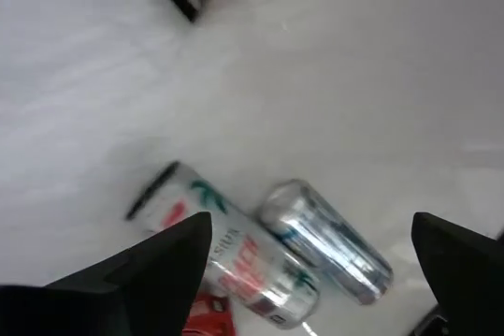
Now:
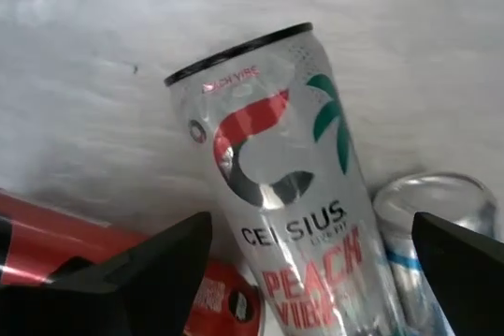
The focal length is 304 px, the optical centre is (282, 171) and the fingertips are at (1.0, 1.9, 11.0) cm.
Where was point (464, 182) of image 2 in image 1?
[292, 184]
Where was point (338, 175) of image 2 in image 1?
[224, 217]
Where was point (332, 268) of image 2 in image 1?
[245, 257]
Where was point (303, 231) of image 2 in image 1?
[222, 249]
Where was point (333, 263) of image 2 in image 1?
[245, 255]
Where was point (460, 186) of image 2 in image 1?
[287, 186]
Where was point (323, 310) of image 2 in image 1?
[251, 278]
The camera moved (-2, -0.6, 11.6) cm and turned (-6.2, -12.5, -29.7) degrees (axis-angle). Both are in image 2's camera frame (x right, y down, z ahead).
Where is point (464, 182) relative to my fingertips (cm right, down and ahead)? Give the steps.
In image 1: (292, 184)
Lens distortion: small
With the camera's turn undone = (292, 184) rotated by (6.2, 12.5, 29.7) degrees = (357, 173)
Disparity in x = 357 - 464 = -107 px
Pixels from centre = 357 - 282 = 75 px
Depth = (focal length · move right - pixels from centre · move ahead) / disparity = (304 · (-2) - 75 · 11.6) / (-107) = (-608 - 870) / (-107) = -1478 / (-107) = 13.8 cm
Right of the camera = (x - centre x) · depth / focal length = (464 - 282) · 13.8 / 304 = 8.3 cm
Down from the camera = (y - centre y) · depth / focal length = (182 - 171) · 13.8 / 304 = 0.5 cm
From the fingertips = (right, down, depth) - fingertips = (8.3, 0.5, 13.8) - (1.0, 1.9, 11.0) = (7.3, -1.4, 2.8) cm
Between the fingers? no
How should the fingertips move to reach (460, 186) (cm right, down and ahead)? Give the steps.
In image 1: (287, 186)
Lens distortion: small
With the camera's turn undone = (287, 186) rotated by (6.2, 12.5, 29.7) degrees = (352, 172)
Disparity in x = 352 - 460 = -108 px
Pixels from centre = 352 - 282 = 70 px
Depth = (focal length · move right - pixels from centre · move ahead) / disparity = (304 · (-2) - 70 · 11.6) / (-108) = (-608 - 812) / (-108) = -1420 / (-108) = 13.1 cm
Right of the camera = (x - centre x) · depth / focal length = (460 - 282) · 13.1 / 304 = 7.7 cm
Down from the camera = (y - centre y) · depth / focal length = (186 - 171) · 13.1 / 304 = 0.6 cm
From the fingertips = (right, down, depth) - fingertips = (7.7, 0.6, 13.1) - (1.0, 1.9, 11.0) = (6.7, -1.3, 2.1) cm
Between the fingers? no
